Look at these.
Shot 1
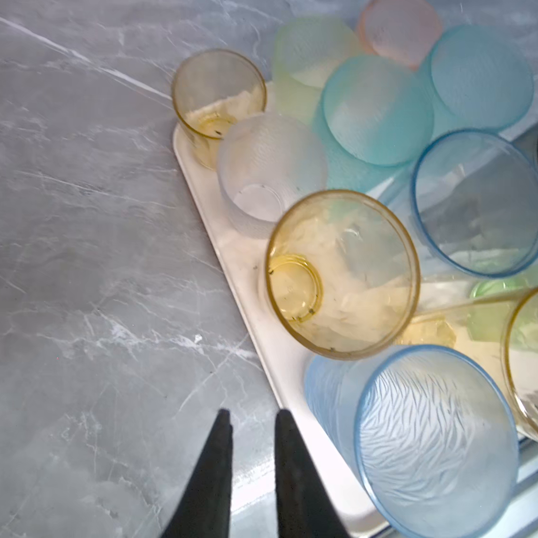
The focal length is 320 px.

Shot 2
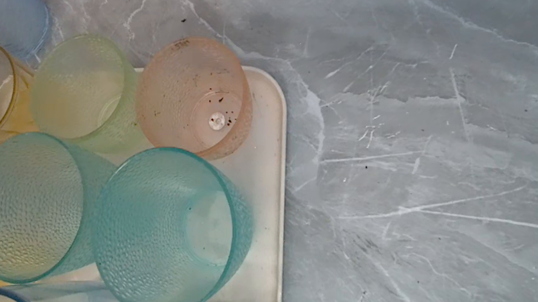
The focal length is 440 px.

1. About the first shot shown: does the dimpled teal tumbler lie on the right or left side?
right
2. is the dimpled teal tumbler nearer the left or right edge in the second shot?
left
